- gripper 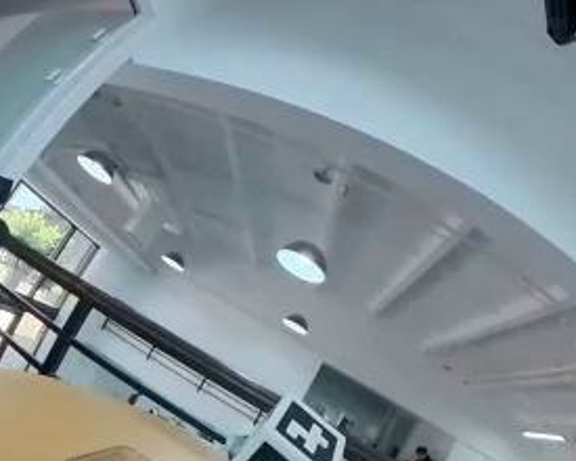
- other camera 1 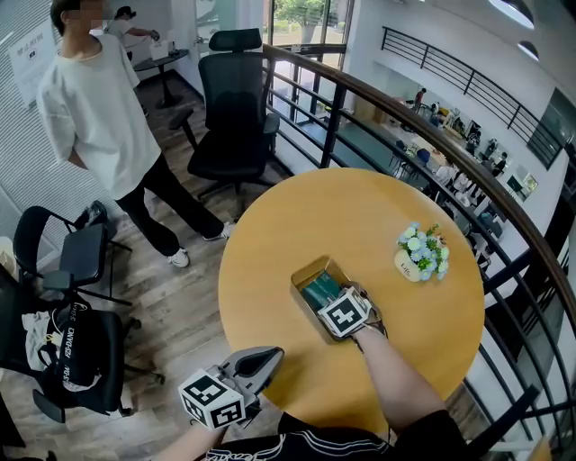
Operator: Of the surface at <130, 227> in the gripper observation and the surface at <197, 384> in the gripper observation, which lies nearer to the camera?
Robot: surface at <130, 227> in the gripper observation
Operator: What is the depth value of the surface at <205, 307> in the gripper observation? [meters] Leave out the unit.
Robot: 5.58
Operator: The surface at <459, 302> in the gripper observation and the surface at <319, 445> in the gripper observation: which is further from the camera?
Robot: surface at <459, 302> in the gripper observation
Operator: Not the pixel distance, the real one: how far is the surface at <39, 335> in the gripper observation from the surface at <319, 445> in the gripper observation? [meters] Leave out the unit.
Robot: 6.14
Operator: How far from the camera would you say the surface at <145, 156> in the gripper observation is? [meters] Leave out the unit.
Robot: 4.33
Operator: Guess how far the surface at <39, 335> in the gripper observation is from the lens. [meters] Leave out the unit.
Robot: 4.32
